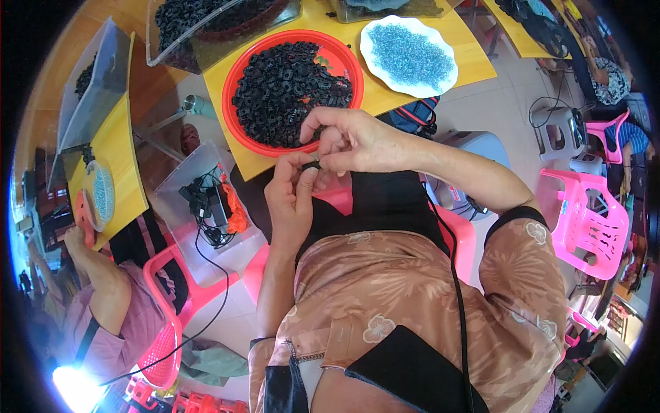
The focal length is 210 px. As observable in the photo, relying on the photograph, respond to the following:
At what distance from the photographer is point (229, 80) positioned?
0.295m

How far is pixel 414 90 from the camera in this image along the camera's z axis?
1.011 feet

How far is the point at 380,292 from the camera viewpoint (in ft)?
0.777

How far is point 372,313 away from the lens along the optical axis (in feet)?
0.726

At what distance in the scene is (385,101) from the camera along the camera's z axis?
333 millimetres

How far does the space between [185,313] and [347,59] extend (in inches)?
37.13

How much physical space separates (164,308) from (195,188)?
413 millimetres

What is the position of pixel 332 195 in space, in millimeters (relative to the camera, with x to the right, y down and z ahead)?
(-7, -38, 573)

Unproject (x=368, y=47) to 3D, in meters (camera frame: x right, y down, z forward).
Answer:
(0.058, -0.284, 0.291)

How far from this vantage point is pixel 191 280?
24.86 inches

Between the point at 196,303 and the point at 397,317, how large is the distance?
0.815 m

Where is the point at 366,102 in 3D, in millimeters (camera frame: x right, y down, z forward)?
(55, -189, 342)

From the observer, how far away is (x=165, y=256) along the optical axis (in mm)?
505

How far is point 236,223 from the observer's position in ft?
1.947

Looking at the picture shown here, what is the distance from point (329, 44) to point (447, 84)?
22.4 centimetres

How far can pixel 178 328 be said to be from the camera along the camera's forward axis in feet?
1.410
